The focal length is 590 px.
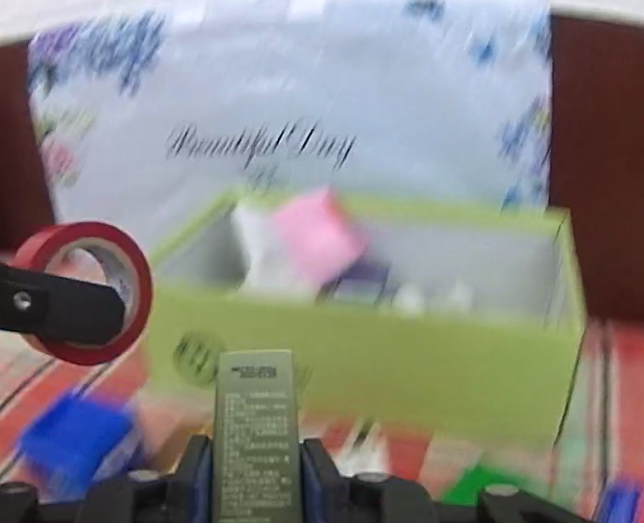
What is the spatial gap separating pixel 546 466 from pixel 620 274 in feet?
0.659

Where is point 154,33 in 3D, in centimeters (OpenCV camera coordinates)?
(-14.4, -20.5, 48.6)

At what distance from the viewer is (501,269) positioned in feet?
1.479

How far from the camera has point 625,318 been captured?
459 millimetres

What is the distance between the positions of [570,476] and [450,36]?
0.316m

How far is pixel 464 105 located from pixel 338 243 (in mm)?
146

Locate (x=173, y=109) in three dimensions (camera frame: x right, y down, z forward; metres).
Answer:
(-0.130, -0.139, 0.510)

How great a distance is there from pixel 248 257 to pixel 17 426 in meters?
0.207

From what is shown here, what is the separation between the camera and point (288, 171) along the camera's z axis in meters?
0.502

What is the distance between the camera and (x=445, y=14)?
415mm

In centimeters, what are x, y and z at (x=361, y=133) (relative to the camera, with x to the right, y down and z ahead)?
(3.2, -10.3, 46.9)

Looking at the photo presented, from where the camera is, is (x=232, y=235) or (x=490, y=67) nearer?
(x=490, y=67)

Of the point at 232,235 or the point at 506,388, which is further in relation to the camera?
the point at 232,235

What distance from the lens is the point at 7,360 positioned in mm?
439

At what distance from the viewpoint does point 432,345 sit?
318 mm

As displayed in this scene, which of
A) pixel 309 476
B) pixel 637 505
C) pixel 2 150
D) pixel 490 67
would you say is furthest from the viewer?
pixel 2 150

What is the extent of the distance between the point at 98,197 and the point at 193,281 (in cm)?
20.1

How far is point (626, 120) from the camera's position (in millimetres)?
401

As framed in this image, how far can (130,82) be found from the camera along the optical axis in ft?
1.675

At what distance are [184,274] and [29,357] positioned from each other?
0.511 ft

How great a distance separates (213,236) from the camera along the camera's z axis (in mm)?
474

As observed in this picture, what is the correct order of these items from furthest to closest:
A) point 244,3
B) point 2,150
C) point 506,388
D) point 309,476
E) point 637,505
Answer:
point 2,150, point 244,3, point 506,388, point 637,505, point 309,476
